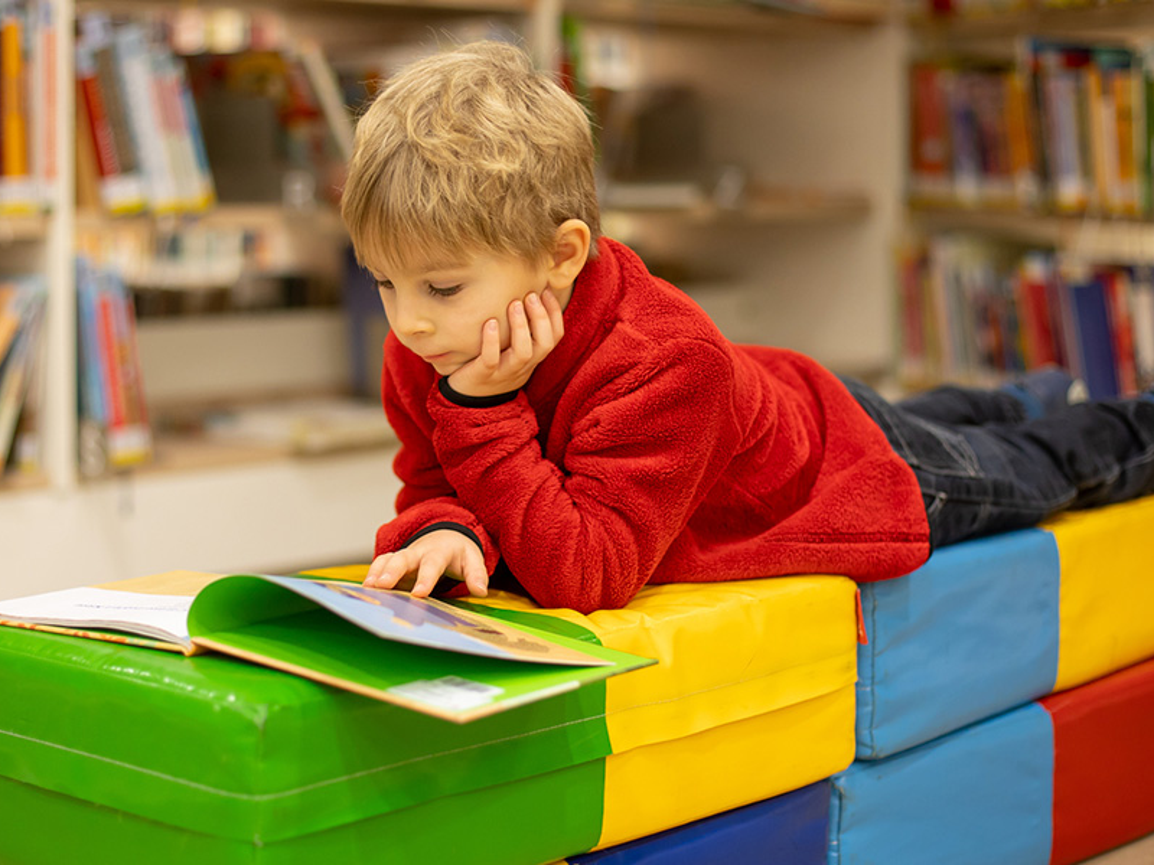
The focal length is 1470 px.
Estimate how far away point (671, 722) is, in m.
1.22
